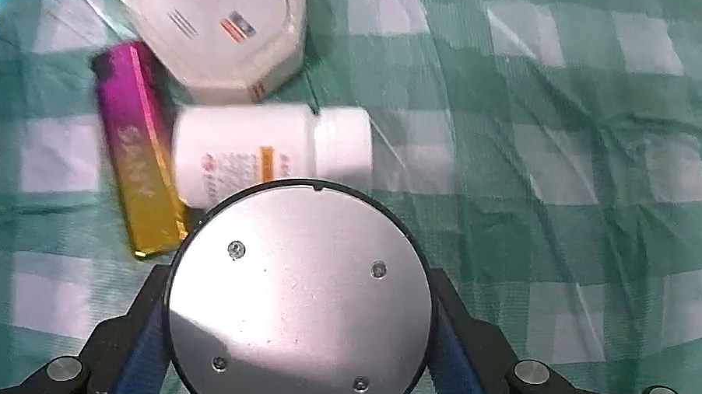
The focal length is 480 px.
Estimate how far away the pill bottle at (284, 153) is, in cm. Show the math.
Actual size ~ 5.8 cm
Edge pixels: (173, 158), (371, 150)
Size in pixels = sqrt((371 - 173)**2 + (158 - 150)**2) = 198 px
Depth = focal length * actual size / size in pixels = 480 * 5.8 / 198 = 14.1 cm
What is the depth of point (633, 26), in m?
0.172
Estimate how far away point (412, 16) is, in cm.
17.6
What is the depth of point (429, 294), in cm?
10.1
